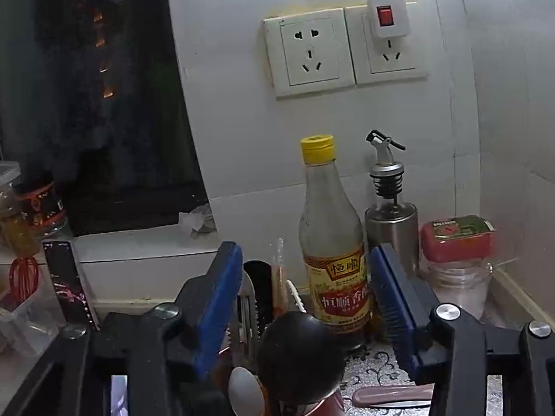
How wide does the hand have to open to take the yellow-capped vinegar bottle at (x=334, y=240)? Roughly is fine. Spell it out. -> Six centimetres.
Looking at this photo, what's the depth of the red-lidded jar at (x=456, y=256)? Roughly is fine. Spell it out. -> Thirty-two centimetres.
Checking: how far is the pinkish handle at (x=395, y=396) from my camera right now? Roughly is fine. Spell it out. -> Twenty-five centimetres.
If I'm looking through this camera, how far away is the oil dispenser at (x=392, y=214)? Roughly is fine. Spell it out. -> Thirty-two centimetres.
